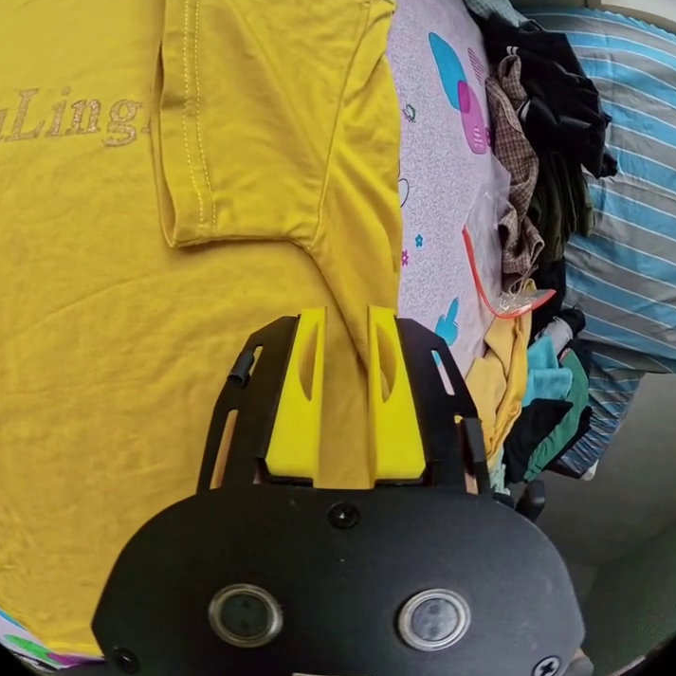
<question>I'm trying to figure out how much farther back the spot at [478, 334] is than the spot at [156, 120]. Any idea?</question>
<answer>19.1 inches</answer>
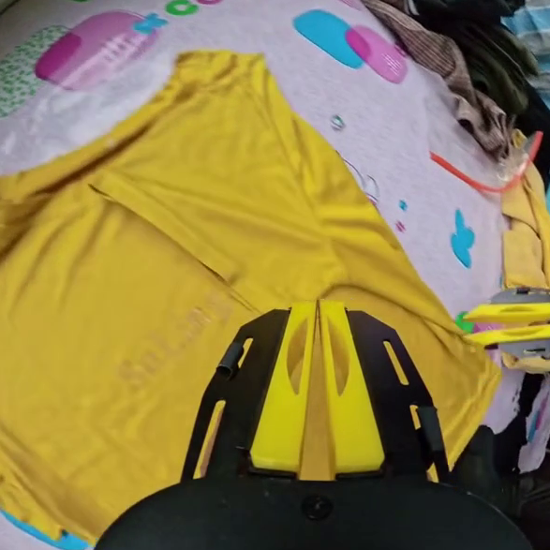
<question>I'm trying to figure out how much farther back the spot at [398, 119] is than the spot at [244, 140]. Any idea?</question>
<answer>4.6 inches</answer>
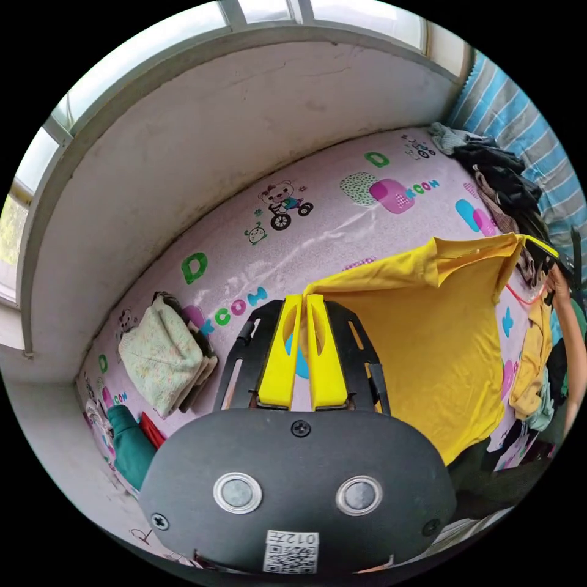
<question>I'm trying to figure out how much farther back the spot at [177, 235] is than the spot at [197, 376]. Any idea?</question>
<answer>7.3 inches</answer>
